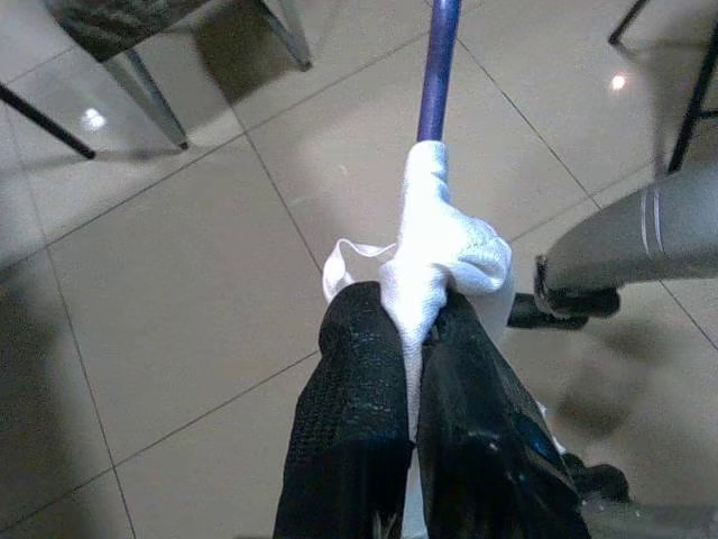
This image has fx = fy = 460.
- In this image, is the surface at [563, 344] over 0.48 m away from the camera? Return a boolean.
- true
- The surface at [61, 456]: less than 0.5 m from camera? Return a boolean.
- false
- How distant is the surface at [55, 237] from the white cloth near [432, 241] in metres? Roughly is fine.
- 1.22 m
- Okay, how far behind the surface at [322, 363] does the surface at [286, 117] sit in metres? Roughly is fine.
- It's 1.00 m farther away.
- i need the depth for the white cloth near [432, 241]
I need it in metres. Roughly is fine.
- Approximately 0.08 m.
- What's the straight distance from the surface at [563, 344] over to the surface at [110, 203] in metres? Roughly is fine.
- Roughly 1.04 m in a straight line.
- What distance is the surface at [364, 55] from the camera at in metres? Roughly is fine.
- Roughly 1.10 m.
